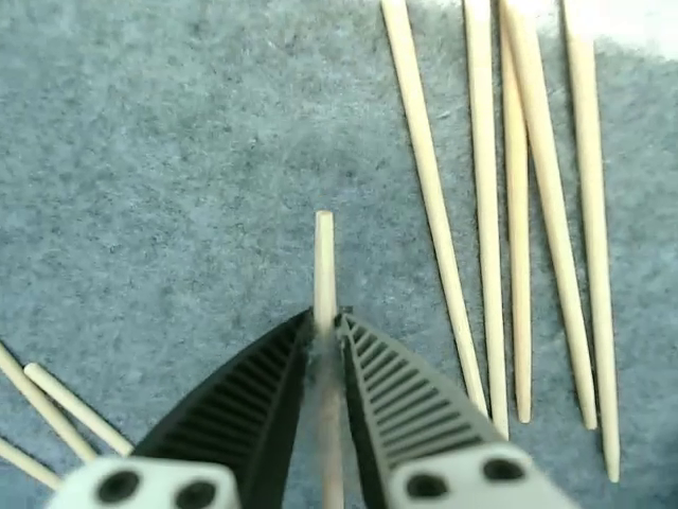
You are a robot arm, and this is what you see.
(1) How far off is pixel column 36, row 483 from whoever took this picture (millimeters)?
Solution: around 218 mm
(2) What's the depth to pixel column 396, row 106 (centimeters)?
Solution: around 13.4 cm
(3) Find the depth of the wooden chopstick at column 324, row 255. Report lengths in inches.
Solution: around 5.9 in
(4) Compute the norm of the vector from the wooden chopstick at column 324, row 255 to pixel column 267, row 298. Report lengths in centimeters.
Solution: around 3.1 cm
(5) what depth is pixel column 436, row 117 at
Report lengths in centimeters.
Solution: around 13.5 cm
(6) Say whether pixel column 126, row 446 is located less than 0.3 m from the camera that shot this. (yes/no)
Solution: yes
